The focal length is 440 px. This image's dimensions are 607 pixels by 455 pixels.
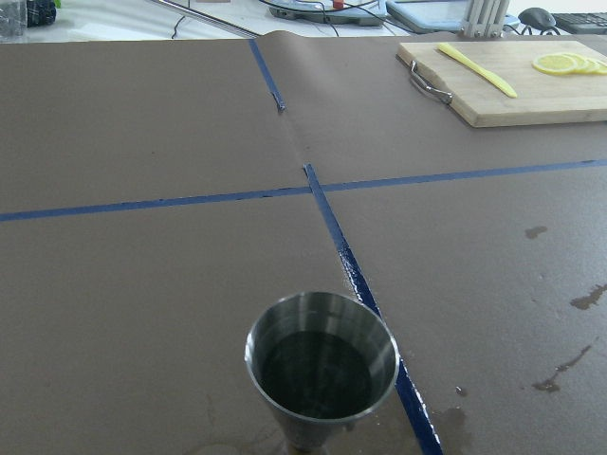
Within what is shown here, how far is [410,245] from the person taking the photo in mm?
350

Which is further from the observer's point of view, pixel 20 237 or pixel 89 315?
pixel 20 237

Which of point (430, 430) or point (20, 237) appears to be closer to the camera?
point (430, 430)

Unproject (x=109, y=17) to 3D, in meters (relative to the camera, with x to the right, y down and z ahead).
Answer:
(-0.460, -0.503, 1.040)

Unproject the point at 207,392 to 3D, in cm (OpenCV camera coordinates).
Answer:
(-5.4, 9.1, 24.7)

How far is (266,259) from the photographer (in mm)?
329

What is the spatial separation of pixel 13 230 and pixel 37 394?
0.152 m

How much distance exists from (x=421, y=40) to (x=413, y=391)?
63.6 centimetres

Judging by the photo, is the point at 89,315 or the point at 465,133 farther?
the point at 465,133

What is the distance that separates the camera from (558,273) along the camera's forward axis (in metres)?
0.336

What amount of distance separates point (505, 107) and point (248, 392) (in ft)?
1.467

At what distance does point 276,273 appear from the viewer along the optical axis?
0.319 meters

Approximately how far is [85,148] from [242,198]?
0.173 metres

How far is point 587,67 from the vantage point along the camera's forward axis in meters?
0.621

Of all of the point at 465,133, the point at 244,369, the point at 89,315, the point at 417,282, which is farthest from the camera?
the point at 465,133

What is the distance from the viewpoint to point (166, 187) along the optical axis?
0.389m

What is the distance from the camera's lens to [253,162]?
16.84 inches

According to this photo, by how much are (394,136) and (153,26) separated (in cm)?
78.5

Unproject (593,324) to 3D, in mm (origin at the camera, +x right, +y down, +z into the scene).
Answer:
(198, 65, 300)

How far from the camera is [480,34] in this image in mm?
746

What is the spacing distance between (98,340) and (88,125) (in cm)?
28.0

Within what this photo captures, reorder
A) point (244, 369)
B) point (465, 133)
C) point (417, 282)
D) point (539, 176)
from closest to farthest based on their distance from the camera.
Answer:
point (244, 369)
point (417, 282)
point (539, 176)
point (465, 133)

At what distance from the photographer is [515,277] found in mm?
331
